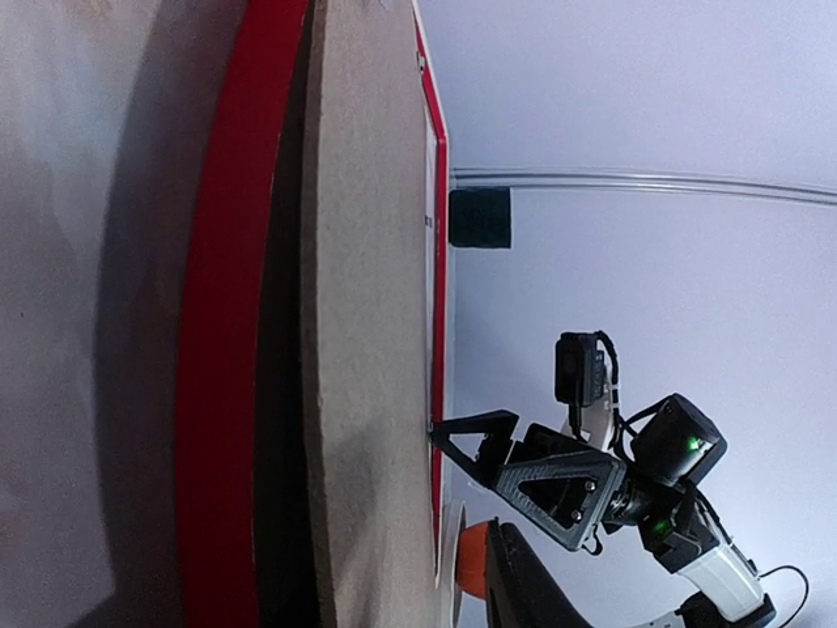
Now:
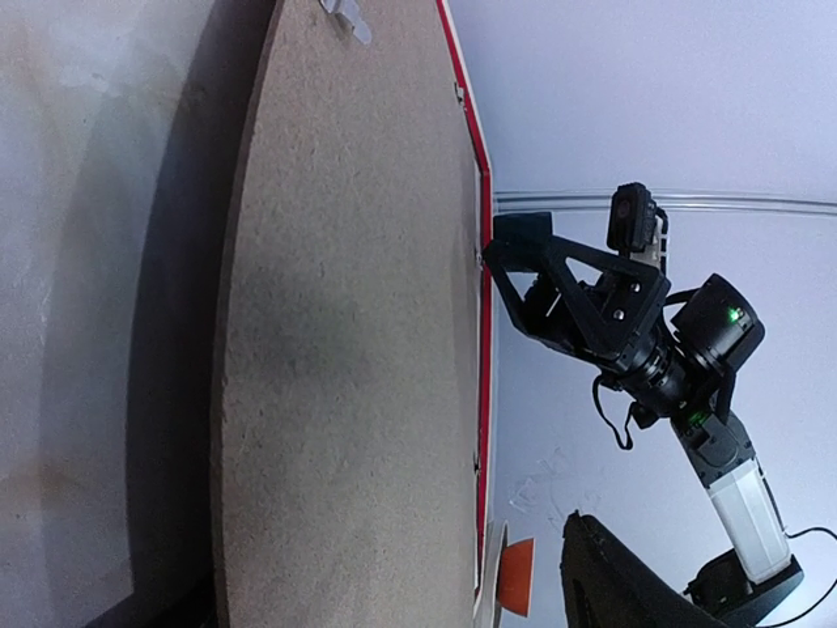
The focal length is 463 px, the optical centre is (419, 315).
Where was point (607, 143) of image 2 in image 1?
[570, 120]
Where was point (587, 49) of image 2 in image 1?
[552, 21]
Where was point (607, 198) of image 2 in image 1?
[569, 177]
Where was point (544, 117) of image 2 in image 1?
[506, 91]
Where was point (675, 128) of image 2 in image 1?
[640, 107]
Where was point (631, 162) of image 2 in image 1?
[594, 141]
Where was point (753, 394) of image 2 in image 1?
[716, 377]
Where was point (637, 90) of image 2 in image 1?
[602, 66]
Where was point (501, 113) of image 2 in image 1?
[462, 85]
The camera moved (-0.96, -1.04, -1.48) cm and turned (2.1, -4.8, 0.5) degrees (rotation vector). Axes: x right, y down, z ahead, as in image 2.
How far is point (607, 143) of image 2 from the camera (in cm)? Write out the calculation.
Match in image 1: (570, 120)
Lens distortion: too large to triangulate
Estimated depth: about 61.2 cm
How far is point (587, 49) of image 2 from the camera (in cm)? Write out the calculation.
Match in image 1: (552, 21)
Lens distortion: too large to triangulate
Estimated depth: about 41.6 cm
